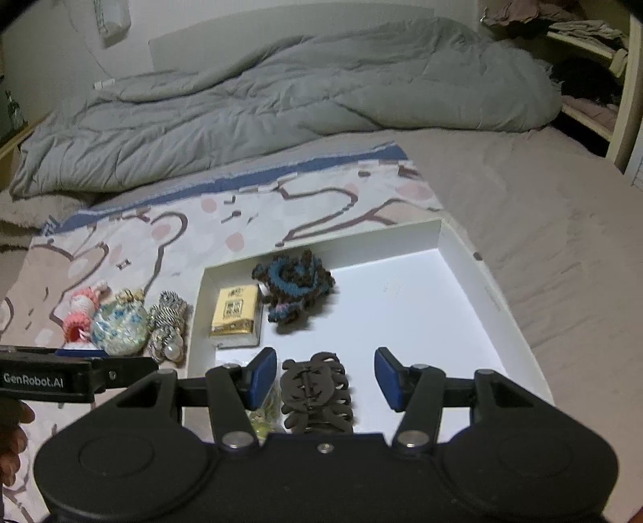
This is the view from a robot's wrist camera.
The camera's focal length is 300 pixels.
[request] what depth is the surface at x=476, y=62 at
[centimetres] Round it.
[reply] 68
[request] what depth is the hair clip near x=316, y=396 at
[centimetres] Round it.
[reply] 23
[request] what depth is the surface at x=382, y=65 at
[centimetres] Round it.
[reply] 75
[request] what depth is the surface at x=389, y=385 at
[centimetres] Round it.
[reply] 11
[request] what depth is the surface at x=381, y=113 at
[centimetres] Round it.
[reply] 67
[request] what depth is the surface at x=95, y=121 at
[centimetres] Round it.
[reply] 63
